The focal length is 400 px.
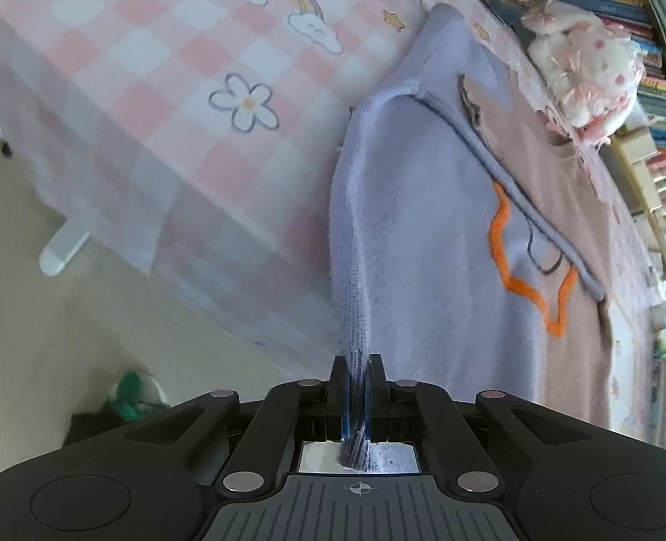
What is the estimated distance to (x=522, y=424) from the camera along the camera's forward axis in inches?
2.91

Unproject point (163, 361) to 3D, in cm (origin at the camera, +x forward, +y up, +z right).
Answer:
(82.5, -20.3, -38.2)

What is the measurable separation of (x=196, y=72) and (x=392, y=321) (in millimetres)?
159

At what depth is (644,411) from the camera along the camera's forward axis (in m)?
0.473

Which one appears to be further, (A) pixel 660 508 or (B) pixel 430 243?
(B) pixel 430 243

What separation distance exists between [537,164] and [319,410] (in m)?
0.328

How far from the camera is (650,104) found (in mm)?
543

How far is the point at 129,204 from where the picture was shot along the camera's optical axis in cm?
18.3

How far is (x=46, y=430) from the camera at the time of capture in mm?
635

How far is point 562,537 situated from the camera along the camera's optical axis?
41 mm

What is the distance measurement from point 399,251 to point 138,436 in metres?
0.152

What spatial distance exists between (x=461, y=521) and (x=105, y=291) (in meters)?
0.909

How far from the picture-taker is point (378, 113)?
9.11 inches

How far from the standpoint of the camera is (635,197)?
0.653 meters

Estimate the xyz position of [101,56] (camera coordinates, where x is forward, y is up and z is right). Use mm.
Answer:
(150, 102, -114)

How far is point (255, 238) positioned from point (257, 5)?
161 millimetres

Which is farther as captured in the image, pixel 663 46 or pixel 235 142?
pixel 663 46

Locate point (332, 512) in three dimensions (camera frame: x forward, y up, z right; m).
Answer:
(0.053, -0.037, -0.001)

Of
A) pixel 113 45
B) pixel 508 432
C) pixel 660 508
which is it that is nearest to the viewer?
pixel 660 508

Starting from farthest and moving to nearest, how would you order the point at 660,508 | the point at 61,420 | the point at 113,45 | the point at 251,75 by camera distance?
the point at 61,420, the point at 251,75, the point at 113,45, the point at 660,508

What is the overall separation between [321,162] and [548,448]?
0.180 m

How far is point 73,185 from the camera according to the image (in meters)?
0.185

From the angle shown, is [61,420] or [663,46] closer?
[663,46]
